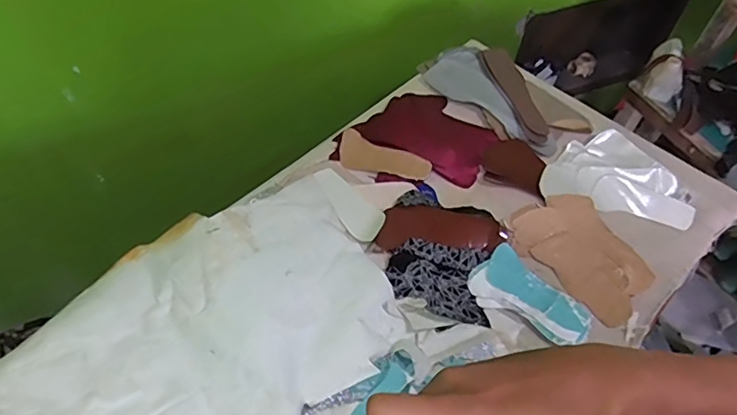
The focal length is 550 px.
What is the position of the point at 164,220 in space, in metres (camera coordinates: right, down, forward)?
(-0.610, 0.040, 1.635)

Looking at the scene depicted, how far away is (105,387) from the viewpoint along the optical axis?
0.71 m

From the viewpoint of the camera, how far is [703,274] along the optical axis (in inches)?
60.75

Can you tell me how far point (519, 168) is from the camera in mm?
976

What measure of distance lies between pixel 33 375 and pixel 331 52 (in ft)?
3.40

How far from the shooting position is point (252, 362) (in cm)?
71.8

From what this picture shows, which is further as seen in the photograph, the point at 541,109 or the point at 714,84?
the point at 714,84

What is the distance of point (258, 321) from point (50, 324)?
29.7 cm

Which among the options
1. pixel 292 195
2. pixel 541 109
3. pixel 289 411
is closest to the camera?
pixel 289 411

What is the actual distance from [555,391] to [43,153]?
1.18m

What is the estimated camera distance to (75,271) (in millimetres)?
1434

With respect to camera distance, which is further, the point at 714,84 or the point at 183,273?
the point at 714,84

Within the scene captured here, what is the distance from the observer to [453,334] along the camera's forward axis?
782mm

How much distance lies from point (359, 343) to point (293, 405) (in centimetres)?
12.0

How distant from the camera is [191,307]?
765mm

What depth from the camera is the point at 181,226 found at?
84.8cm

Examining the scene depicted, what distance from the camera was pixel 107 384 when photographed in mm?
714

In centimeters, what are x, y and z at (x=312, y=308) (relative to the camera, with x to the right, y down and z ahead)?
(-7.8, 14.2, 76.6)

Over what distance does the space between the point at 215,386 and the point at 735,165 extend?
1124mm

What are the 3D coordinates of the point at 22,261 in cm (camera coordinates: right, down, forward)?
(-84.9, 13.3, 134.2)

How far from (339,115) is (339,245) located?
80.7 cm

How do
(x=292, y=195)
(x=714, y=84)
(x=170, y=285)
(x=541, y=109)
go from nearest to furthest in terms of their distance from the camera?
(x=170, y=285), (x=292, y=195), (x=541, y=109), (x=714, y=84)

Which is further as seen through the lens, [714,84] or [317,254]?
[714,84]
